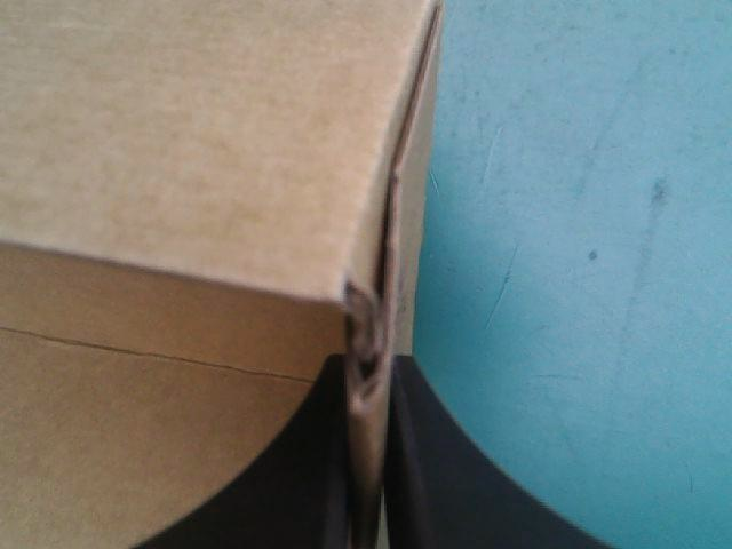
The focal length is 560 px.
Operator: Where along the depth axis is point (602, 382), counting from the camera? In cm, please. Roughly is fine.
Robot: 24
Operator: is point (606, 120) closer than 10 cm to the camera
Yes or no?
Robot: No
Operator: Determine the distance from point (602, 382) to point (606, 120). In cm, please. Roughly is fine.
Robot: 11
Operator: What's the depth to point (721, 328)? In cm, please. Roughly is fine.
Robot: 24
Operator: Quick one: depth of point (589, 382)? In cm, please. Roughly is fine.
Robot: 24
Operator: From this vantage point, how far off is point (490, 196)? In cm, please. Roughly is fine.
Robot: 25
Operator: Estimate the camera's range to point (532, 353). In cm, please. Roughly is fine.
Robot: 25
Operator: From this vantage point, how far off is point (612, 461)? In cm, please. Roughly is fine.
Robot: 24
